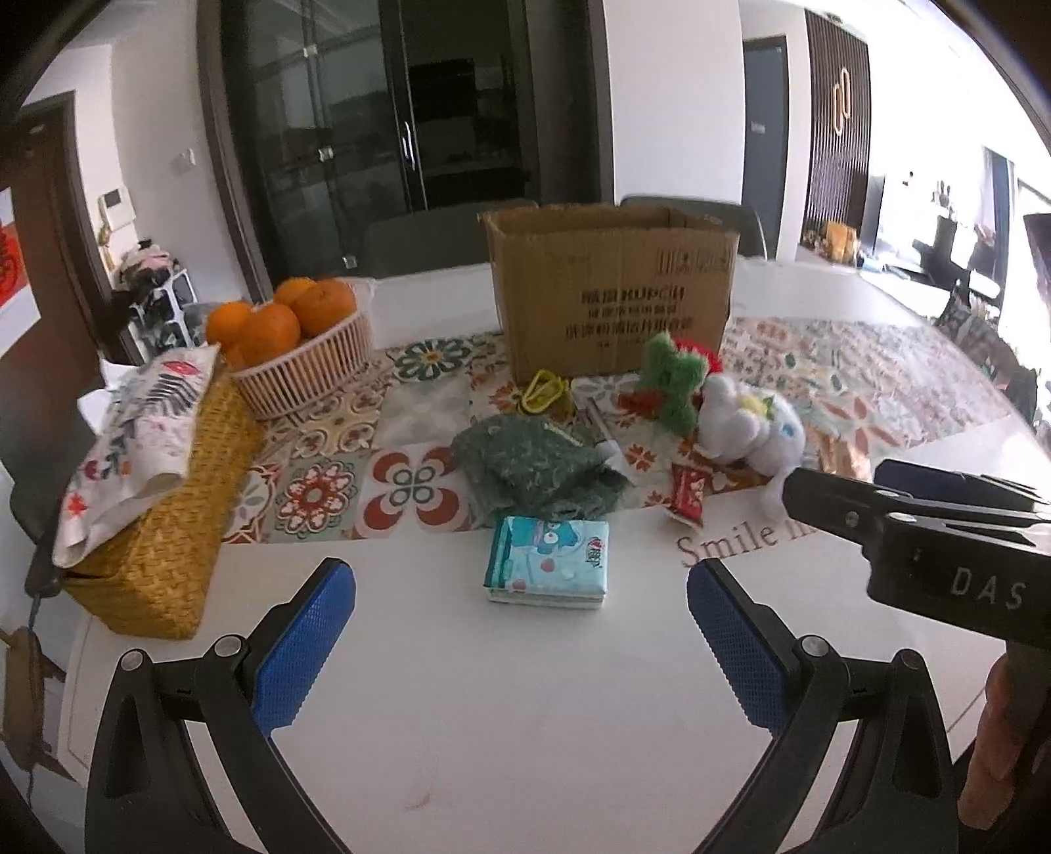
Question: Considering only the yellow clip and the blue tissue pack, is the blue tissue pack in the foreground or the background?
Options: the background | the foreground
Answer: the foreground

Question: Would the yellow clip lead if the yellow clip and the blue tissue pack got reeled in toward the camera together?
Options: yes | no
Answer: no

